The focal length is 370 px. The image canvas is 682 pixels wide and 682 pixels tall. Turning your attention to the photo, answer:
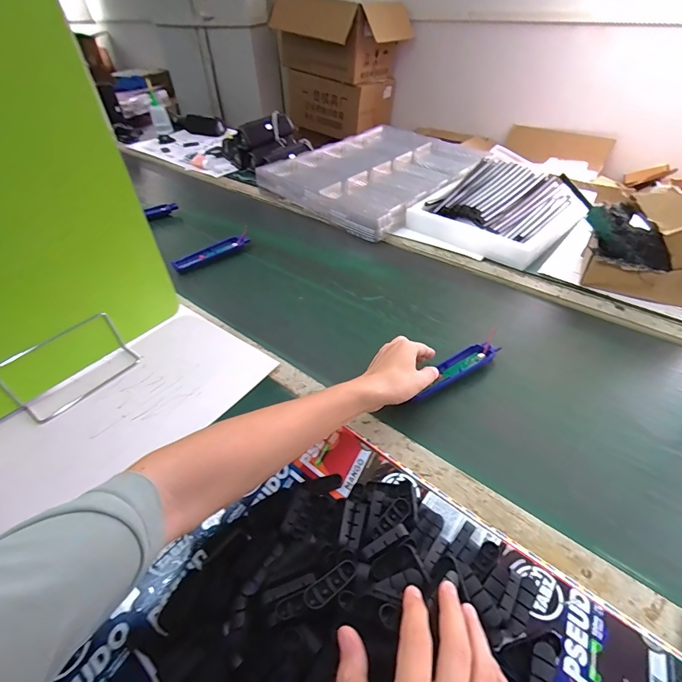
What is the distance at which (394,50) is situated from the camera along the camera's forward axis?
2.143 m

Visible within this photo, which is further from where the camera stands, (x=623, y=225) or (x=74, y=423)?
(x=623, y=225)

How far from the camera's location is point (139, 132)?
4.954 feet

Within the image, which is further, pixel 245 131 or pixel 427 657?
pixel 245 131

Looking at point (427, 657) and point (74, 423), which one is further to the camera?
point (74, 423)

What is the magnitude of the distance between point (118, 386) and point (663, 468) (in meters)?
0.727

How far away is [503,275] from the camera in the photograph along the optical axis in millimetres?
721

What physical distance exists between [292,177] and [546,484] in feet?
3.115

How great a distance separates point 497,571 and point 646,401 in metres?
0.366

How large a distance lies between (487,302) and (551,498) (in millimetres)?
340

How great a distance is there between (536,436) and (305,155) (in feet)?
3.251

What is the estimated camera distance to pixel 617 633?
308 mm

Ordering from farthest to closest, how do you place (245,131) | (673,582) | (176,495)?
(245,131) → (673,582) → (176,495)

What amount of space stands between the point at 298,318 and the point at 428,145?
827 mm

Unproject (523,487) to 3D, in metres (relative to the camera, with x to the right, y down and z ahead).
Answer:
(0.235, 0.189, 0.477)

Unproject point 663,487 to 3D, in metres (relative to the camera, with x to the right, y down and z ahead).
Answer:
(0.382, 0.174, 0.438)

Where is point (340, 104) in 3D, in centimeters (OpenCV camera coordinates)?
(-0.6, -143.5, 223.8)

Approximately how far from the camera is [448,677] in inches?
9.26

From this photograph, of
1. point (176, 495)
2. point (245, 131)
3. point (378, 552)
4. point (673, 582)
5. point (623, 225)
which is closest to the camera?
point (176, 495)

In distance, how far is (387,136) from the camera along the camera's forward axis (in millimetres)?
1209

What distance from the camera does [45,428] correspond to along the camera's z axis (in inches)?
19.25

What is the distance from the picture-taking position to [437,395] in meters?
0.541

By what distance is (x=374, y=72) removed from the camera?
7.125 feet
